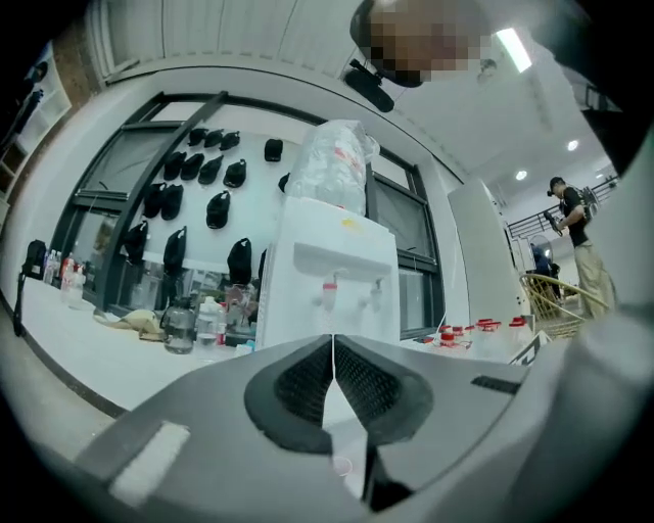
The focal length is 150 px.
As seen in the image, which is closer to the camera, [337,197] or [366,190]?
[337,197]

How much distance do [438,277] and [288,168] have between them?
1748 millimetres

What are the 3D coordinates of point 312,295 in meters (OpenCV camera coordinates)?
(-0.033, 0.067, 0.279)

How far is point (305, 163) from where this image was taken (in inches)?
16.31

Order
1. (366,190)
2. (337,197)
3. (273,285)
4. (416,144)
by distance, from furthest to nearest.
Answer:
(416,144) > (366,190) > (337,197) > (273,285)

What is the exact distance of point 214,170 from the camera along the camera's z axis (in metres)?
0.82

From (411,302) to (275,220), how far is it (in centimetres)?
139.7

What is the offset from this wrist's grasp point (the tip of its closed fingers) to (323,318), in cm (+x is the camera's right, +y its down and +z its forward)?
(-2.0, 5.7, 16.8)

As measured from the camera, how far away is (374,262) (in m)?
0.33

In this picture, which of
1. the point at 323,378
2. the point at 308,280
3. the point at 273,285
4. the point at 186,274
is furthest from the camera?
the point at 186,274

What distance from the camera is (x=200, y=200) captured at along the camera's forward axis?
2.575ft

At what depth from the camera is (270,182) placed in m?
1.01

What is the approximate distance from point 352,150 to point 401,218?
1.14 metres

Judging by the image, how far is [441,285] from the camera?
53.46 inches

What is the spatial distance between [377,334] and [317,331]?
14.9 cm

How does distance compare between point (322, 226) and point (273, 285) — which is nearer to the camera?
point (273, 285)

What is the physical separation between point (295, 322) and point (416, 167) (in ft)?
8.27

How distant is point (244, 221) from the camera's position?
0.88 meters

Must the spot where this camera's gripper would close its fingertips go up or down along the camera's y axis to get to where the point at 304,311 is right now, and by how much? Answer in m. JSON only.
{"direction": "down", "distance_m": 0.038}

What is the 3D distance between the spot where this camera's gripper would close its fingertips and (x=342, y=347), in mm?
16

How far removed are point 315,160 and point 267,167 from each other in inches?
33.83

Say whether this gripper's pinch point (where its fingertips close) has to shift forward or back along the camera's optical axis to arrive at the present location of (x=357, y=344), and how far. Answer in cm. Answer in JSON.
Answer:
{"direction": "back", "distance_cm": 1.9}

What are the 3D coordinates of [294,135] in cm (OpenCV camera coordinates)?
(-34.2, -120.7, 124.1)

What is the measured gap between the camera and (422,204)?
1648mm

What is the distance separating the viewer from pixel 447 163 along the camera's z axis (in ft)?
6.04

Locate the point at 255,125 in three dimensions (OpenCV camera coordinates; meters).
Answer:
(-0.700, -1.273, 1.100)
